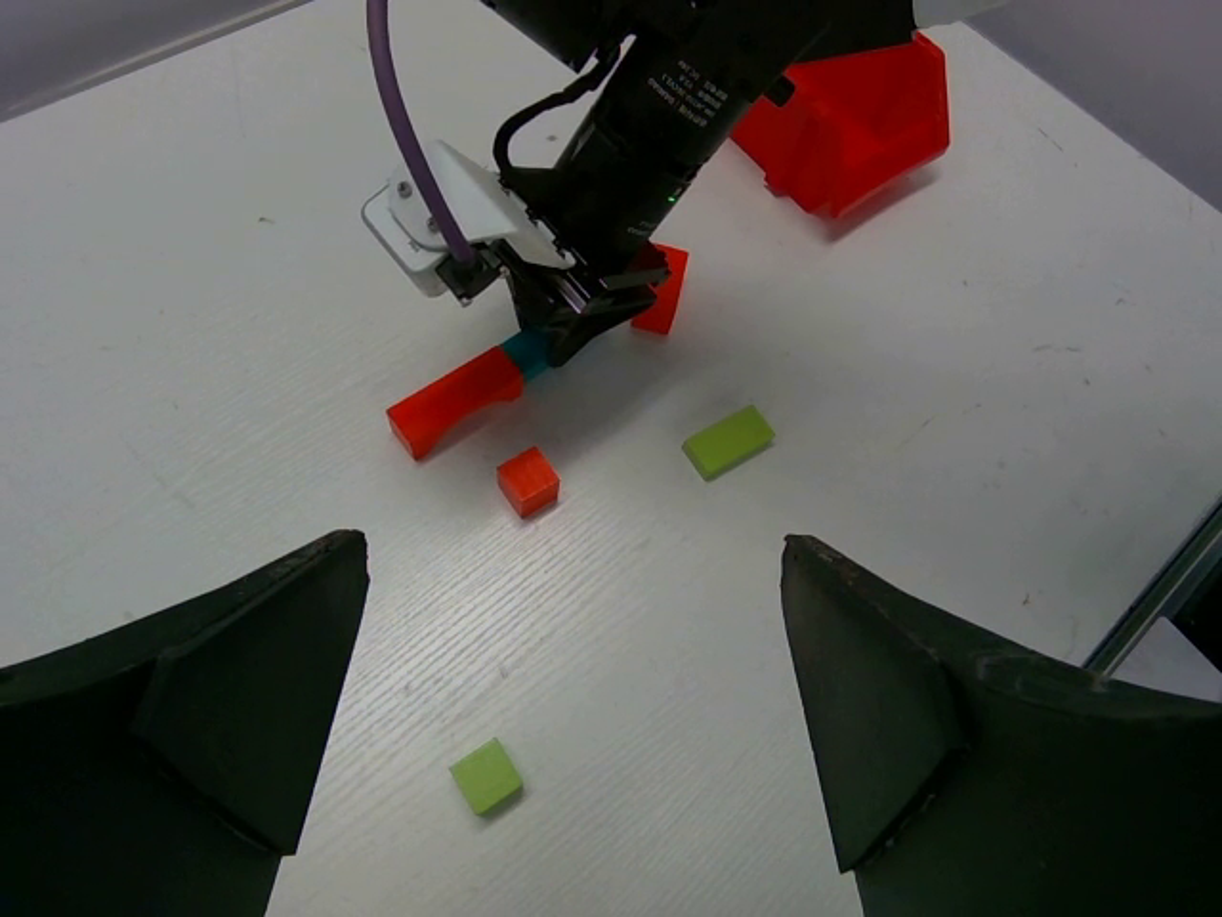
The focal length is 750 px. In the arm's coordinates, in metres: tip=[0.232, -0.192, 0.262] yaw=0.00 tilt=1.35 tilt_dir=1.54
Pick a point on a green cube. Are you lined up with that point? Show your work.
Green cube: pixel (485, 774)
Where the gripper would land if lowered vertically: (520, 722)
Offset right in the image ≈ -0.016 m
Offset up in the image ≈ -0.027 m
Image right, in the arm's axes = (cos(yaw), sin(yaw)) = (cos(0.00), sin(0.00)) = (1.000, 0.000)
Image up, in the arm's axes = (-sin(yaw), cos(yaw)) = (0.000, 1.000)
Move = offset right · image right + offset up · image up = -0.016 · (1.000, 0.000) + (-0.027) · (0.000, 1.000) = (-0.016, -0.027) m
Target = tip + move = (0.232, -0.192) + (-0.016, -0.027) = (0.216, -0.219) m
Length of the move = √((-0.016)² + (-0.027)²) = 0.031 m
Lined up (within 0.02 m)? 0.031 ≥ 0.02, so no
